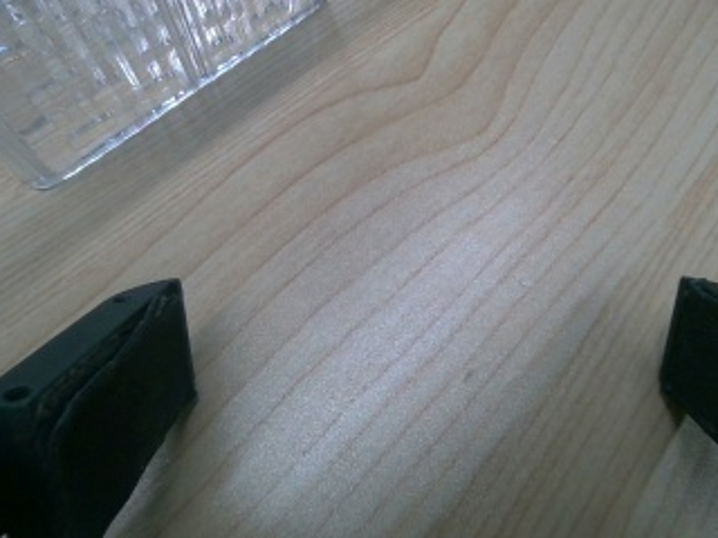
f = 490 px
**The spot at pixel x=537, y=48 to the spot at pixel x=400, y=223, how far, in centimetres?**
about 7.1 centimetres

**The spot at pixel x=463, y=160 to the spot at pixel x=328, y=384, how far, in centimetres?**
about 6.3 centimetres

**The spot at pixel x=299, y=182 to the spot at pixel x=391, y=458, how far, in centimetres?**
about 6.5 centimetres

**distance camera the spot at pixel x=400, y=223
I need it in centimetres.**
about 11.1 centimetres

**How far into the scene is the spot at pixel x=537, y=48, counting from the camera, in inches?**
about 5.4 inches

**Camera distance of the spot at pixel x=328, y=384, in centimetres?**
about 9.4 centimetres

